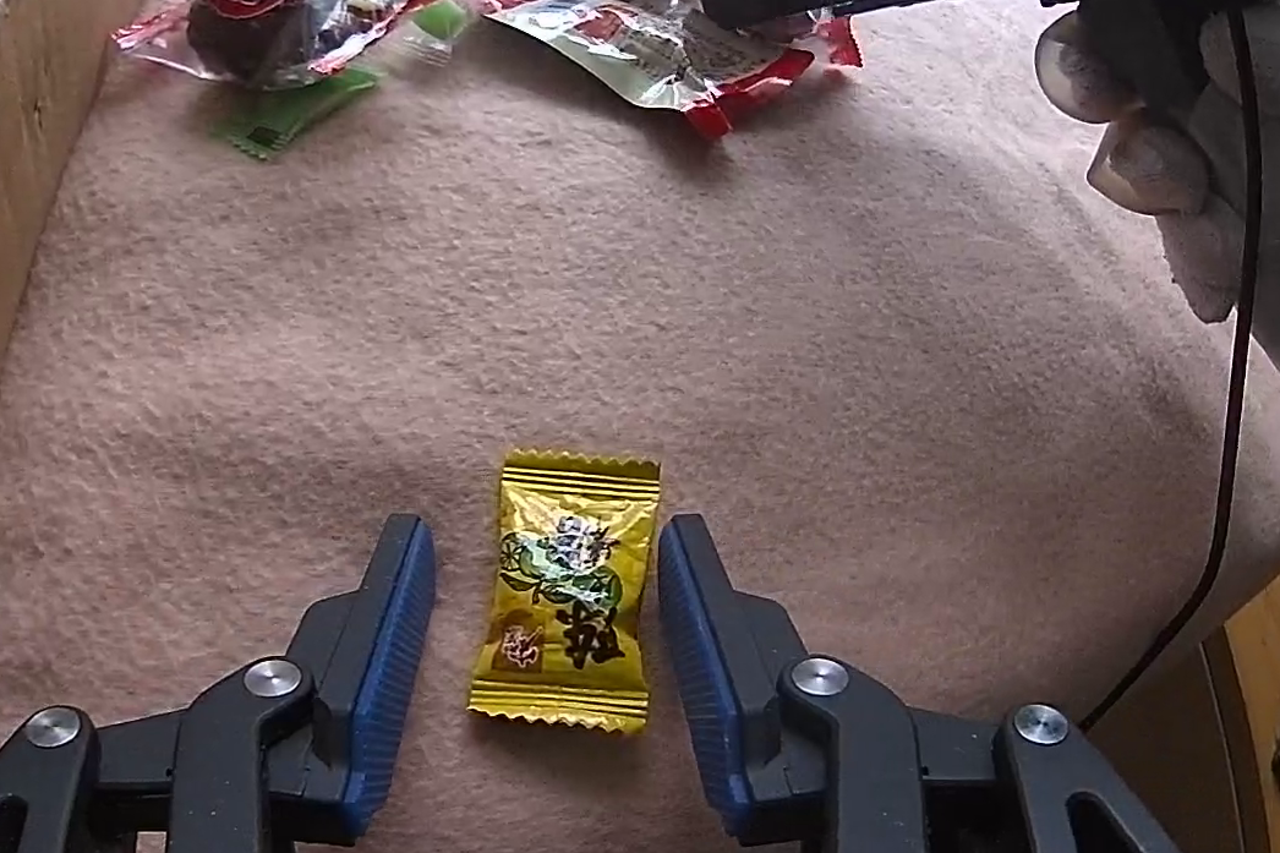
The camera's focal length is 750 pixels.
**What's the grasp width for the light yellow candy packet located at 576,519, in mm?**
Somewhere near 23 millimetres.

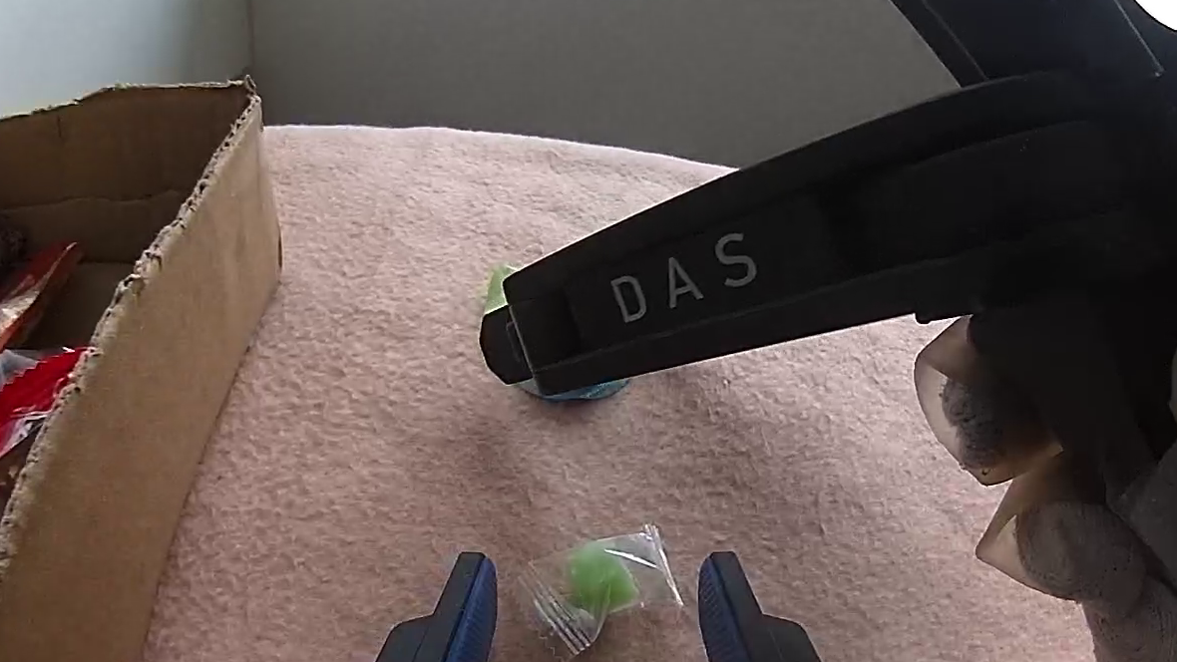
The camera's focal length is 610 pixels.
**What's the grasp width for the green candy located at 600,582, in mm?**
Somewhere near 13 millimetres.

